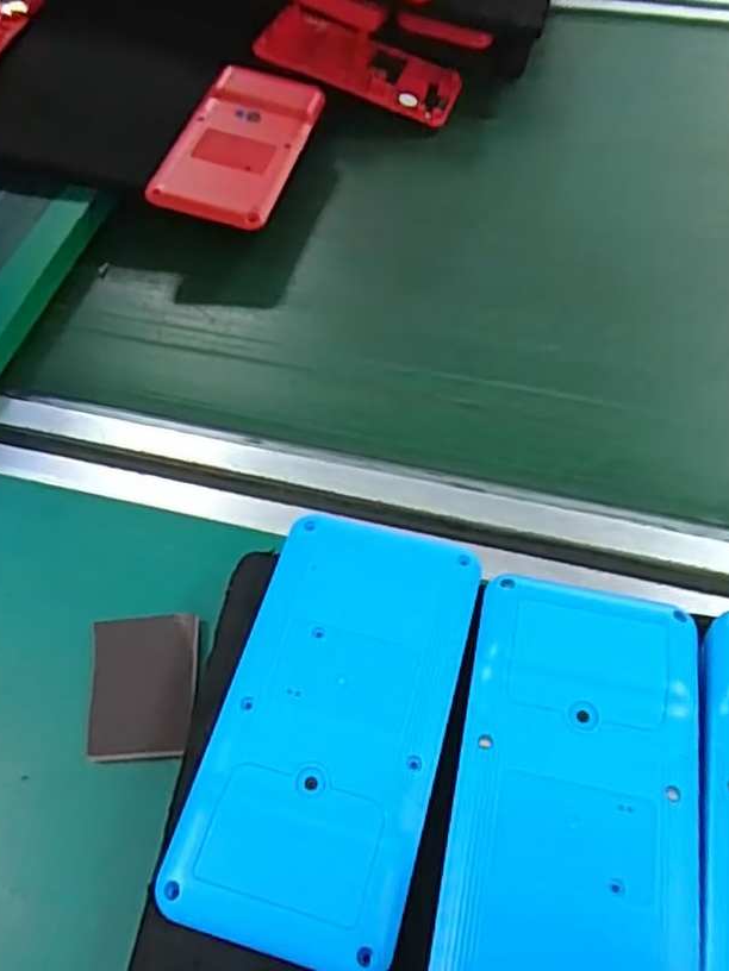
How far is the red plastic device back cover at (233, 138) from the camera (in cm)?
43.1
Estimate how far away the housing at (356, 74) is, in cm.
48.7
